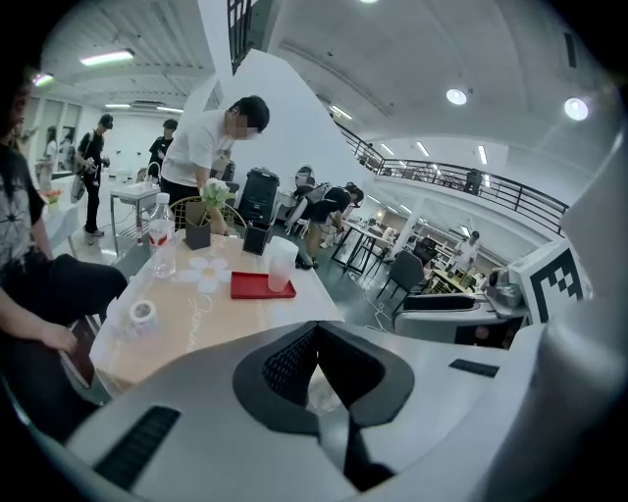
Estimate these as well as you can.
Query: How far does the camera sit from the tray located at (251, 285)? Report lengths in meters. Number only.
Result: 0.43
Query: how much further back is the spot at pixel (430, 133) compared to the cup located at (281, 265)
Report lengths in meters. Number only.
Result: 2.61
Query: What distance separates the spot at pixel (250, 152) from the cup located at (281, 265)? Report lengths in meters. Number only.
Result: 3.13
